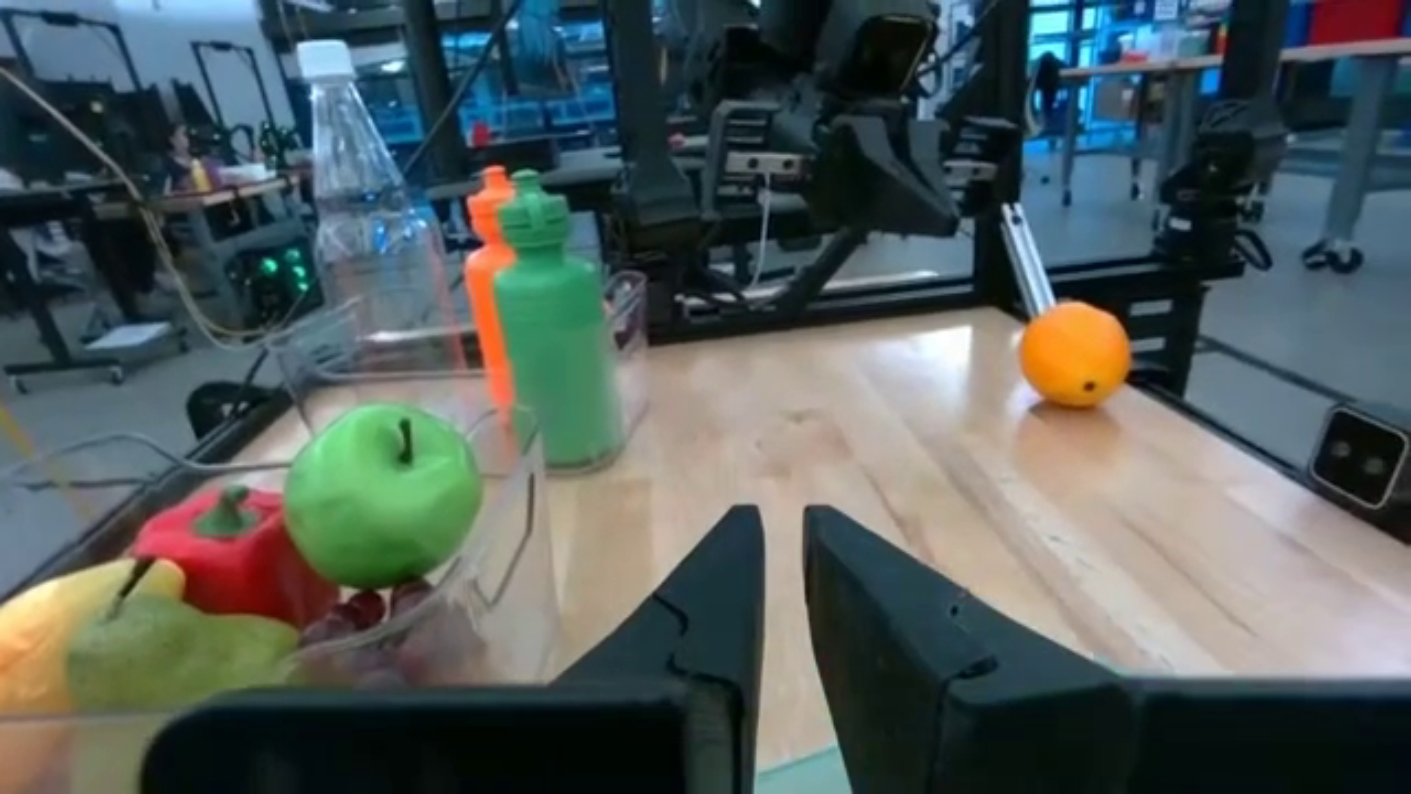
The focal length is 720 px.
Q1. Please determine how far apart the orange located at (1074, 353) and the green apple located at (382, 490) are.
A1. roughly 45.9 cm

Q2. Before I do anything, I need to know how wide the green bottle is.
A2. roughly 7.0 cm

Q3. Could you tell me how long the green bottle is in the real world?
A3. roughly 20.8 cm

